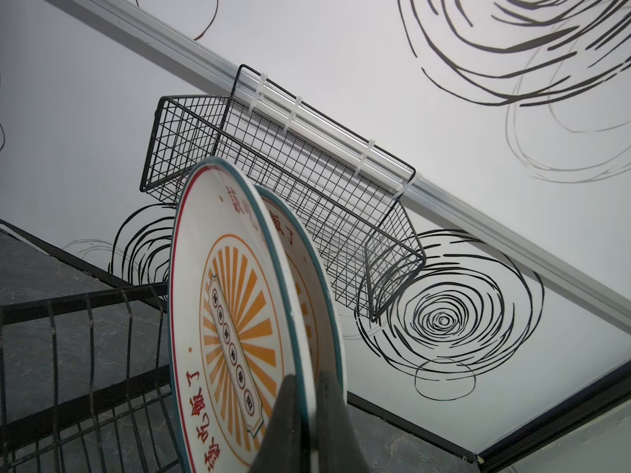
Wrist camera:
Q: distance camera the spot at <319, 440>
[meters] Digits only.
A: 0.066
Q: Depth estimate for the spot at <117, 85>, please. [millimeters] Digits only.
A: 393
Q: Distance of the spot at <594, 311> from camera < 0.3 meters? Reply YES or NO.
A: NO
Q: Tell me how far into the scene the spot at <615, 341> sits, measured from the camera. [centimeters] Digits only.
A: 47.1
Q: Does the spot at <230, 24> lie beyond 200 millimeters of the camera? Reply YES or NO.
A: YES
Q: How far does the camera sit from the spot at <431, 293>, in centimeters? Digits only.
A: 48.2
